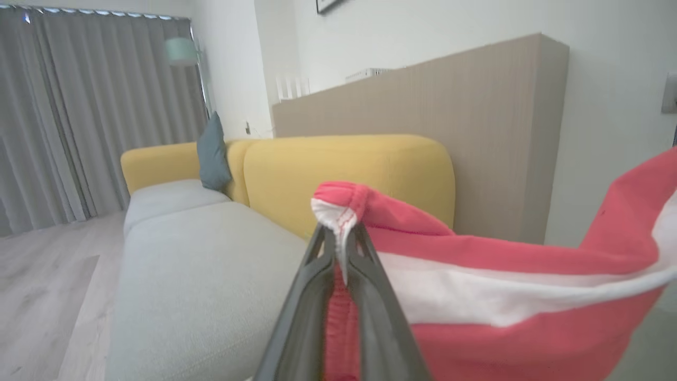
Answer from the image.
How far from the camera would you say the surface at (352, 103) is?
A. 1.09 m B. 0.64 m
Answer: A. 1.09 m
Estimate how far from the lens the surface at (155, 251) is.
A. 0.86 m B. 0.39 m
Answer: A. 0.86 m
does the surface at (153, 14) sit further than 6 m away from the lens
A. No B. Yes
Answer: A. No
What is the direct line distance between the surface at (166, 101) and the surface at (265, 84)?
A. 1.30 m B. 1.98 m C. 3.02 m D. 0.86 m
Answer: B. 1.98 m
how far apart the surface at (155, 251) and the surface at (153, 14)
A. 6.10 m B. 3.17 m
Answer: B. 3.17 m
